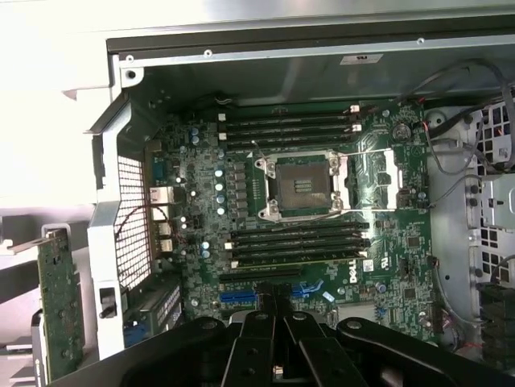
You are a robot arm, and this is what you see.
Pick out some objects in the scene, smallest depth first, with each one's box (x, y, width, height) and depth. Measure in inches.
- green circuit board: [37, 229, 47, 152], 12.2 in
- black cable: [360, 60, 110, 58], 13.3 in
- black cable: [431, 138, 68, 36], 13.7 in
- green circuit board: [152, 102, 287, 239], 13.9 in
- black cable: [429, 96, 74, 43], 14.5 in

